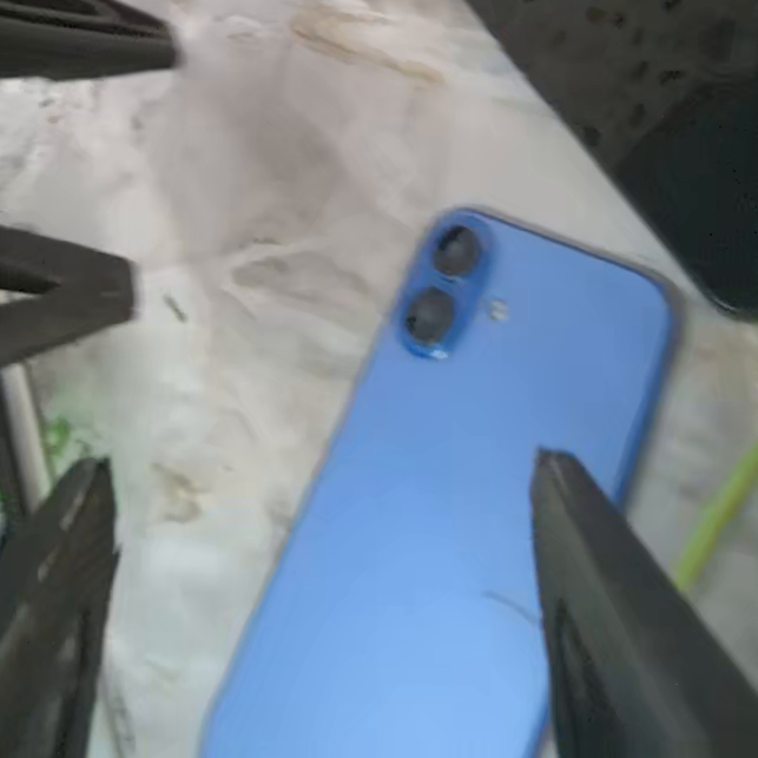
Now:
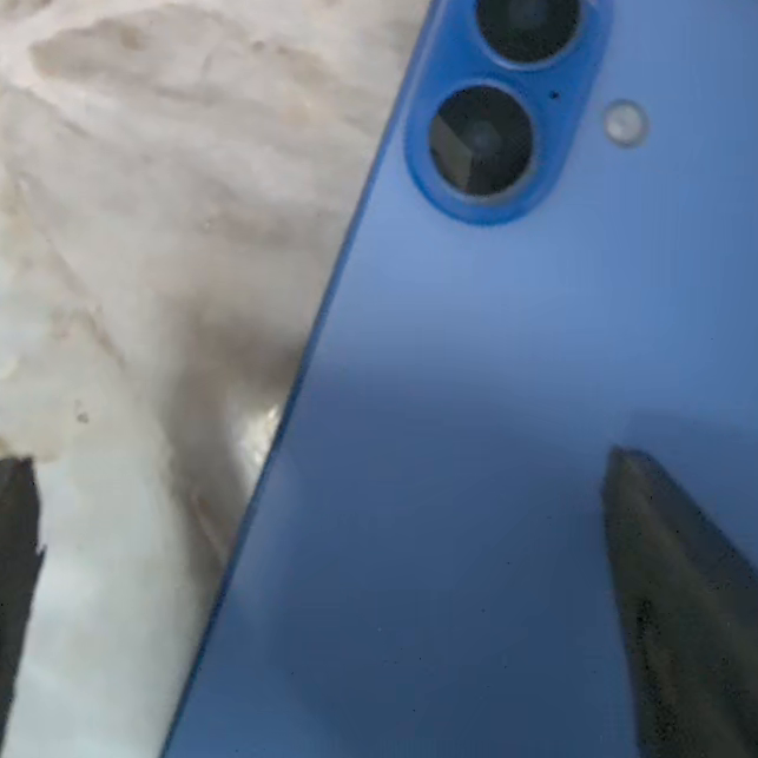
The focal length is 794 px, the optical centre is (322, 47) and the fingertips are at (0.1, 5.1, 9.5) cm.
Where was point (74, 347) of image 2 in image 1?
[230, 429]
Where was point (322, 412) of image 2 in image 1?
[342, 457]
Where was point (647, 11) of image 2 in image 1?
[513, 253]
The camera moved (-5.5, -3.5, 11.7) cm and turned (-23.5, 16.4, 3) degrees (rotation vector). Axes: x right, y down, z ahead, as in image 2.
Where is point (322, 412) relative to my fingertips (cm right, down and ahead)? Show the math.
Same point in image 1: (342, 457)
Lens distortion: small
With the camera's turn undone = (342, 457) rotated by (23.5, -16.4, -3) degrees = (130, 109)
Disparity in y = 109 - 412 = -303 px
Pixels from centre = 109 - 47 = 62 px
Depth = (focal length · move down - pixels from centre · move ahead) / disparity = (794 · (-3.5) - 62 · 11.7) / (-303) = (-2779 - 725.4) / (-303) = -3504.4 / (-303) = 11.6 cm
Right of the camera ≈ 0.0 cm
Down from the camera ≈ 5.0 cm
Offset = (right, down, depth) - fingertips = (0.0, 5.0, 11.6) - (0.1, 5.1, 9.5) = (-0.1, -0.1, 2.1) cm
Between the fingers? no
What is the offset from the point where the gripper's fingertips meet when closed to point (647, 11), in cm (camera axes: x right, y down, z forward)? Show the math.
Same point in image 1: (513, 253)
Lens distortion: small
With the camera's turn undone = (513, 253) rotated by (23.5, -16.4, -3) degrees = (279, -85)
Disparity in x = 279 - 647 = -368 px
Pixels from centre = 279 - 322 = -43 px
Depth = (focal length · move right - pixels from centre · move ahead) / disparity = (794 · (-5.5) - (-43) · 11.7) / (-368) = (-4367 - (-503.1)) / (-368) = -3863.9 / (-368) = 10.5 cm
Right of the camera = (x - centre x) · depth / focal length = (647 - 322) · 10.5 / 794 = 4.3 cm
Down from the camera = (y - centre y) · depth / focal length = (11 - 47) · 10.5 / 794 = -0.5 cm
Offset = (right, down, depth) - fingertips = (4.3, -0.5, 10.5) - (0.1, 5.1, 9.5) = (4.2, -5.6, 1.0) cm
Between the fingers? no
